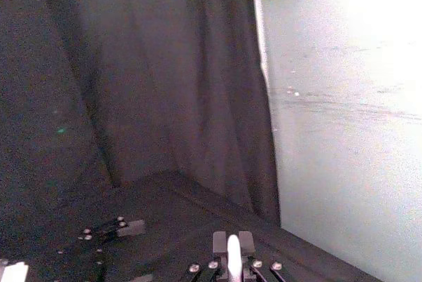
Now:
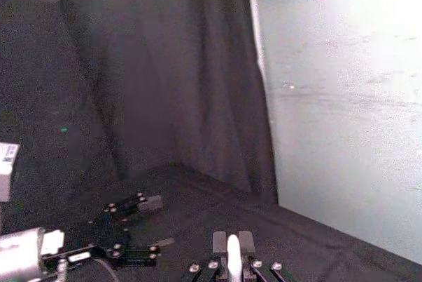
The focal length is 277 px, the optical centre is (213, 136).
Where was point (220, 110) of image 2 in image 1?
[219, 115]
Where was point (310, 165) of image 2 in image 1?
[314, 178]
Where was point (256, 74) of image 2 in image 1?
[259, 78]
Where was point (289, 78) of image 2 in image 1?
[294, 84]
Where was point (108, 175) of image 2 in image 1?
[99, 181]
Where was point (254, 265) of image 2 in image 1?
on the gripper
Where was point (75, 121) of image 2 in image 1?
[65, 124]
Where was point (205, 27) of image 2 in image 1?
[206, 27]
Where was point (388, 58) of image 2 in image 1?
[403, 66]
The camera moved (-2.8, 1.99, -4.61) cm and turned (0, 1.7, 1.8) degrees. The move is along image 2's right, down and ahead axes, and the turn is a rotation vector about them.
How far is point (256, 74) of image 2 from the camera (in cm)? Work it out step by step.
Same point in image 1: (259, 78)
Lens distortion: small
With the camera's turn undone = (259, 78) rotated by (0, -1.7, -1.8) degrees = (249, 77)
Disparity in x = 249 - 256 = -7 px, too small to triangulate
Depth: about 83.9 cm
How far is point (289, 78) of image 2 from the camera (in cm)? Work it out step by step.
Same point in image 1: (294, 84)
Lens distortion: small
With the camera's turn undone = (294, 84) rotated by (0, -1.7, -1.8) degrees = (284, 82)
Disparity in x = 284 - 289 = -5 px, too small to triangulate
Depth: about 80.2 cm
